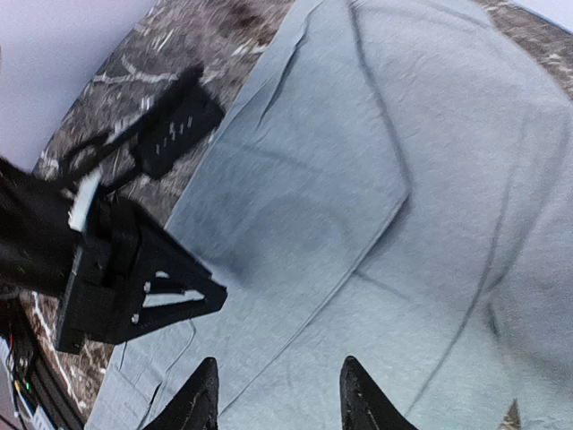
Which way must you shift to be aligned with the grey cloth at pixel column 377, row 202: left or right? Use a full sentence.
In the photo, the grey cloth at pixel column 377, row 202 is found to the right of the gripper.

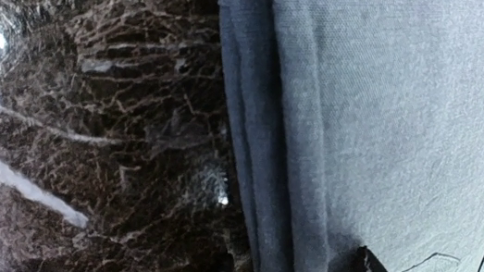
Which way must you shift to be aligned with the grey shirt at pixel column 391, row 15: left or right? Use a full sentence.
In the photo, the grey shirt at pixel column 391, row 15 is found to the right of the gripper.

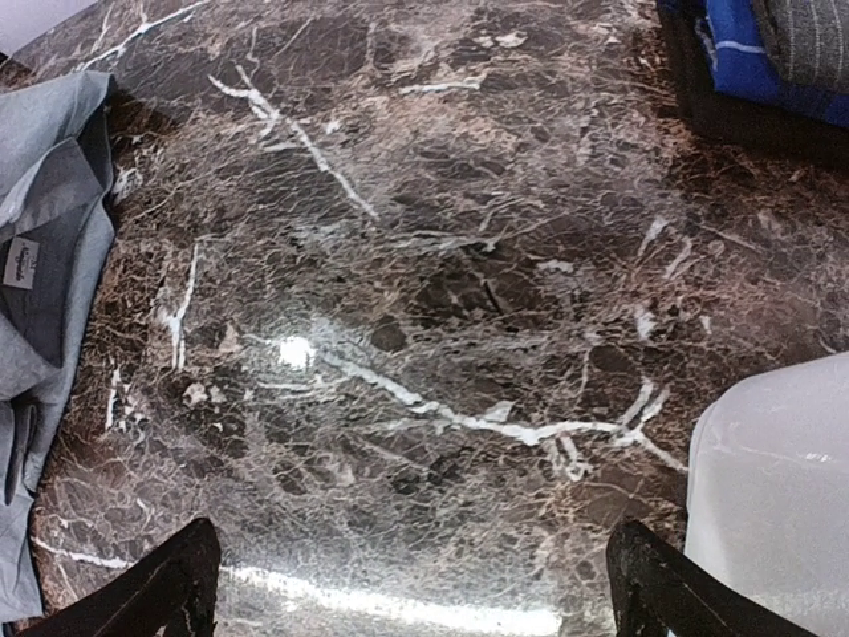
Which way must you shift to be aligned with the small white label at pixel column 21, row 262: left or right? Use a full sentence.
In the photo, the small white label at pixel column 21, row 262 is found to the left of the gripper.

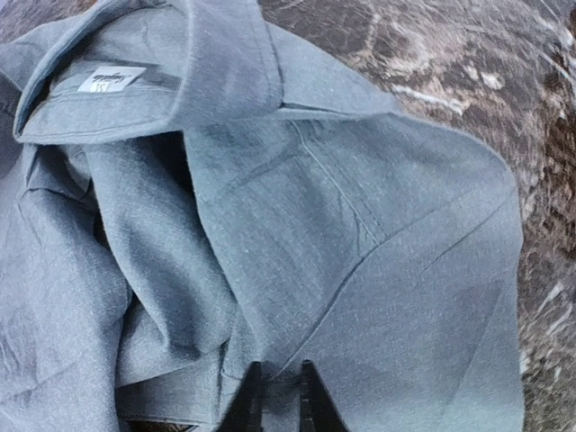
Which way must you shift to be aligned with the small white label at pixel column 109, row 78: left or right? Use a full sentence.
In the photo, the small white label at pixel column 109, row 78 is found to the left of the gripper.

